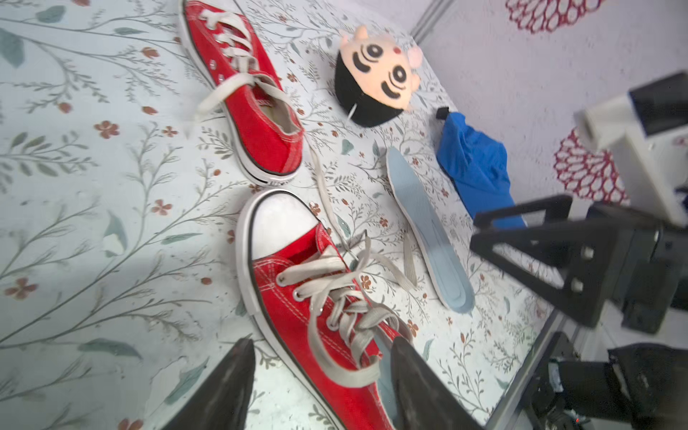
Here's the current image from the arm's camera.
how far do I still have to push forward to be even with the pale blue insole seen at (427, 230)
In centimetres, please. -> The pale blue insole seen at (427, 230) is 23.0 centimetres ahead.
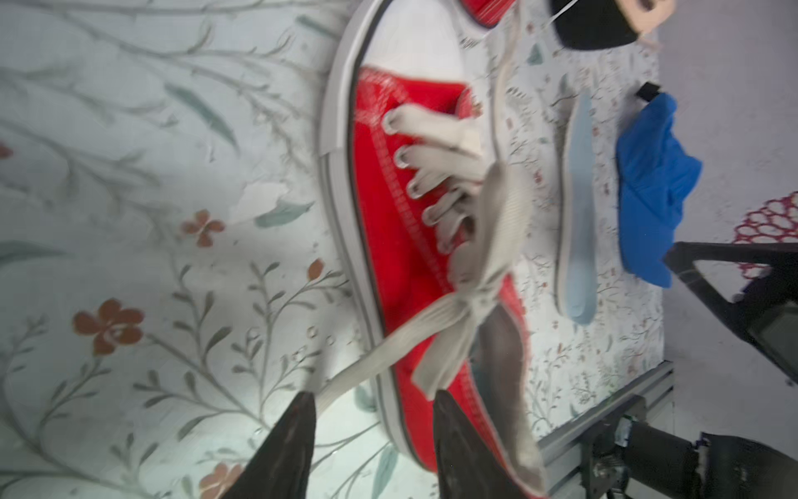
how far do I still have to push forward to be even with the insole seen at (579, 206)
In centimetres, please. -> The insole seen at (579, 206) is 22.7 centimetres ahead.
